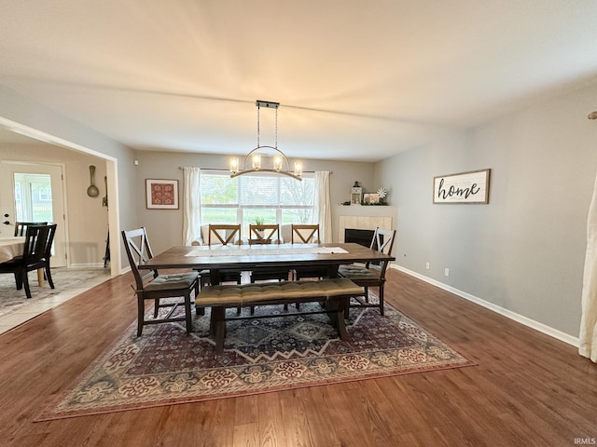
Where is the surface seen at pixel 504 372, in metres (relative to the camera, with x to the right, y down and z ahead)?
(1.58, 1.14, 1.86)

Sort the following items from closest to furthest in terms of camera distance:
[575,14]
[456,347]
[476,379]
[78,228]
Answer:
[575,14], [476,379], [456,347], [78,228]

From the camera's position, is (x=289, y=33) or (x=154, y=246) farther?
(x=154, y=246)

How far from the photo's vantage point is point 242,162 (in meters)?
5.31

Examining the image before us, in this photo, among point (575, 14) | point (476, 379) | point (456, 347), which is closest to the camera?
point (575, 14)

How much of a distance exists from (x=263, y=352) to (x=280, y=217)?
377 cm

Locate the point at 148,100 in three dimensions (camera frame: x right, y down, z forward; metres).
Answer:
(-1.60, -1.32, 2.60)

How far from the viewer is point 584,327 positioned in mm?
2043

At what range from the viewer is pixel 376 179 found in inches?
233

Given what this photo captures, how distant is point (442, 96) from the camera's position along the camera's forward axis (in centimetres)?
243

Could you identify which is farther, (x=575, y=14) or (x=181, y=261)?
(x=181, y=261)

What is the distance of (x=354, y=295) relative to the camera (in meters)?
2.27

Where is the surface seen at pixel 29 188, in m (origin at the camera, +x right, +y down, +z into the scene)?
(-5.17, -0.67, 4.66)

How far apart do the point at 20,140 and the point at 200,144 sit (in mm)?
2962

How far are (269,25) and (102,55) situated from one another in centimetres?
132

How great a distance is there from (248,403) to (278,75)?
99.0 inches

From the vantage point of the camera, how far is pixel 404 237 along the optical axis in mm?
4812

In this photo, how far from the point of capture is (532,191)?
2.62 metres

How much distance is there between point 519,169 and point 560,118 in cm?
57

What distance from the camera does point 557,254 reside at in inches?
94.5

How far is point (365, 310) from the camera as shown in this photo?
2980mm

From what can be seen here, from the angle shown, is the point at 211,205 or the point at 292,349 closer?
the point at 292,349

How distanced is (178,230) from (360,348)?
4.48 m
